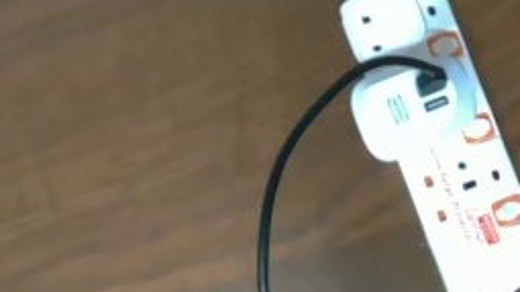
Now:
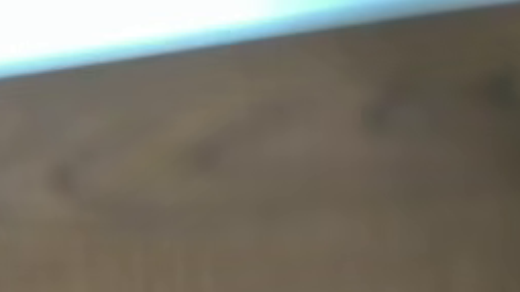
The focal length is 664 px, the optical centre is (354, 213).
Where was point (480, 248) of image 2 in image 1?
[266, 23]
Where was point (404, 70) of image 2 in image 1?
out of view
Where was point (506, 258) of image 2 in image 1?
[293, 27]
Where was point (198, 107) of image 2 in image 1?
out of view
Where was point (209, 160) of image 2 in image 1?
out of view
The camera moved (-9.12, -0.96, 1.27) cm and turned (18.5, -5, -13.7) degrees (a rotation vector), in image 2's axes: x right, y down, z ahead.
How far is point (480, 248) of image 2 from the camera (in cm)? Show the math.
In image 1: (266, 23)
Lens distortion: small
Without the rotation = (266, 23) rotated by (-18.5, 5, 13.7) degrees = (347, 233)
Disparity in x = 347 - 480 = -133 px
Pixels from centre = 347 - 354 = -7 px
Depth = (focal length × move right - pixels from centre × move ahead) / disparity = (664 × (-9.12) - (-7) × 1.27) / (-133) = (-6055.68 - (-8.89)) / (-133) = -6046.79 / (-133) = 45.5 cm
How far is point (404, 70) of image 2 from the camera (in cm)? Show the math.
In image 1: out of view, so can't triangulate
Depth by eye ≈ 50.4 cm
